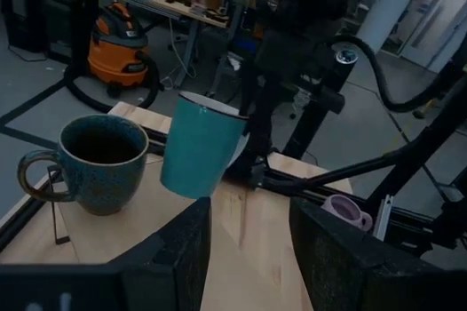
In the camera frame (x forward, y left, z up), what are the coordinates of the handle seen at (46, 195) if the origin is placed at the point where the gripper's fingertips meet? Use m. (0.230, 0.227, -0.020)
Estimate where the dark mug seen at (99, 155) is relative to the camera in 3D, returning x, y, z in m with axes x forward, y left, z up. (0.393, 0.177, 0.011)
